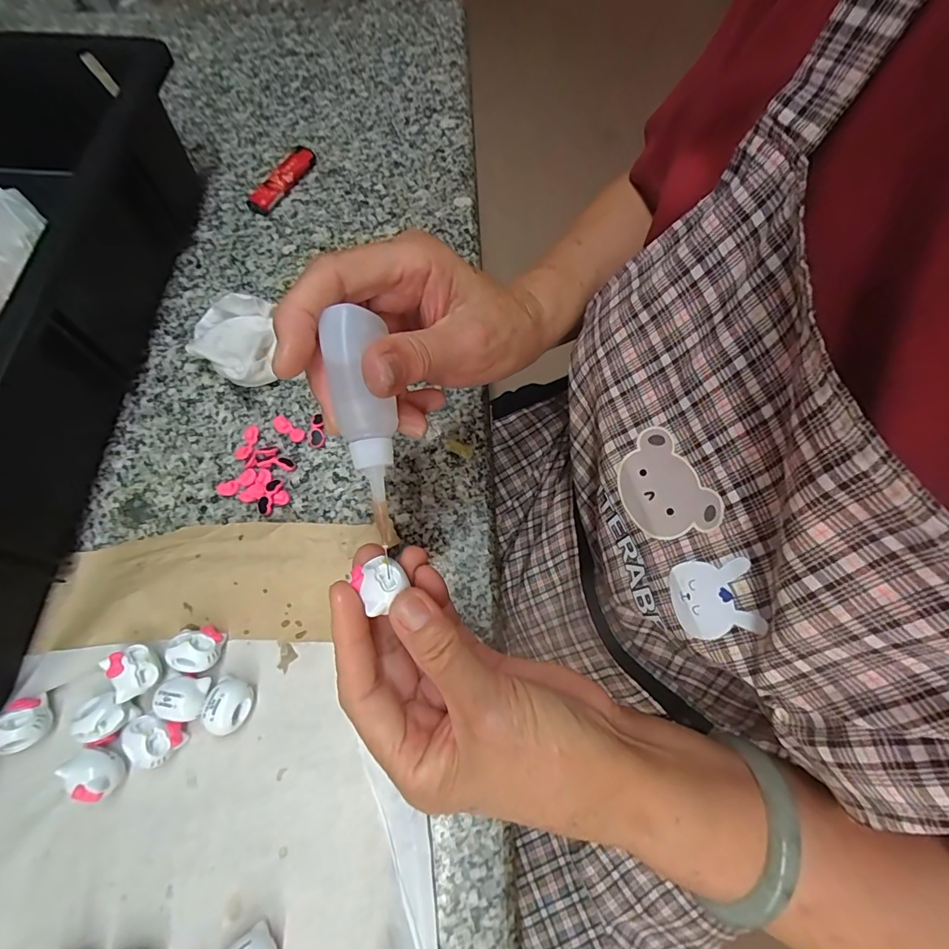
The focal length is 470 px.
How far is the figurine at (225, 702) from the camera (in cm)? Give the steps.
Edge pixels: (244, 680), (211, 734)
Real size ≈ 3.3 cm
Apparent size = √((244 - 211)² + (734 - 680)²) = 63 px
Distance = focal length · real size / apparent size = 470 · 3.3 / 63 = 24.6 cm
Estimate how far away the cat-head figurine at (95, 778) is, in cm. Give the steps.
Edge pixels: (67, 795), (119, 754)
Real size ≈ 3.3 cm
Apparent size = √((119 - 67)² + (795 - 754)²) = 66 px
Distance = focal length · real size / apparent size = 470 · 3.3 / 66 = 23.5 cm
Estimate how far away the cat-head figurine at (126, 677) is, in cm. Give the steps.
Edge pixels: (109, 681), (160, 659)
Real size ≈ 2.9 cm
Apparent size = √((160 - 109)² + (681 - 659)²) = 56 px
Distance = focal length · real size / apparent size = 470 · 2.9 / 56 = 24.3 cm
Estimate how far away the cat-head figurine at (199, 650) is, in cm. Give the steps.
Edge pixels: (164, 650), (223, 650)
Real size ≈ 3.2 cm
Apparent size = 223 - 164 = 59 px
Distance = focal length · real size / apparent size = 470 · 3.2 / 59 = 25.5 cm
